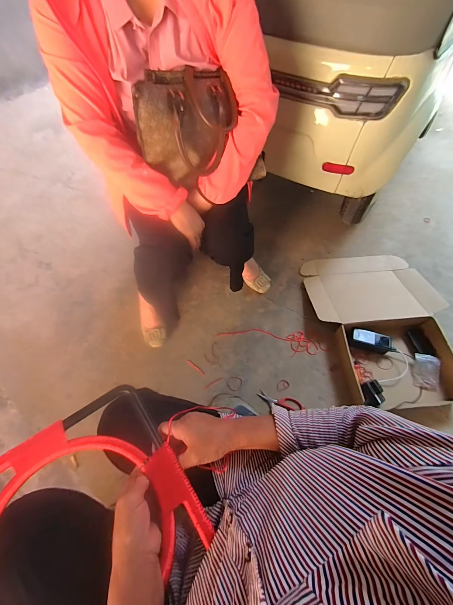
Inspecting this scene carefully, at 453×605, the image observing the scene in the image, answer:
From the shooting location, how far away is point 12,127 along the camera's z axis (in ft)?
5.228

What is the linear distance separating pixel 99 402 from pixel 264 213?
898 millimetres

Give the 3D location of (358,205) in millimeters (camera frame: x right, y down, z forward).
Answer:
(470, -345, 949)

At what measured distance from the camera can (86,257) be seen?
119.0 cm

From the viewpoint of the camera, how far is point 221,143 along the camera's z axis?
0.606 metres

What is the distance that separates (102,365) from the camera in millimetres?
971

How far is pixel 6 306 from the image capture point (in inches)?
42.16

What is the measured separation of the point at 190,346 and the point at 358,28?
991mm

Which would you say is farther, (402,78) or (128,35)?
(402,78)

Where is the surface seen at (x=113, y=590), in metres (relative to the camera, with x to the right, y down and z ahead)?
(-0.140, 0.356, 0.328)

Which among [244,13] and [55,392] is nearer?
[244,13]

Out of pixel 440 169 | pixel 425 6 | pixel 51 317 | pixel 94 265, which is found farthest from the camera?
pixel 440 169

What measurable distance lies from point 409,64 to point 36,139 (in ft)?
5.935

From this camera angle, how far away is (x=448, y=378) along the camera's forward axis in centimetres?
81.1

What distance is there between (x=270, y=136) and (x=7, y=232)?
4.113ft

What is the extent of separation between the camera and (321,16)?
2.179ft

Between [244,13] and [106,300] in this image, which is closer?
[244,13]

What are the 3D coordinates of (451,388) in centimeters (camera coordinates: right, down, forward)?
(67.9, 26.0, 80.1)

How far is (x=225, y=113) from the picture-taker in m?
0.578

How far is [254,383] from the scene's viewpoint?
0.889m

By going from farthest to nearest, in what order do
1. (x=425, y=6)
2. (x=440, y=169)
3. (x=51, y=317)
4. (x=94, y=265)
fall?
(x=440, y=169) > (x=94, y=265) > (x=51, y=317) > (x=425, y=6)

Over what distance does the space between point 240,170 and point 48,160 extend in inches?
53.40

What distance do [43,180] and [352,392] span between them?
5.592ft
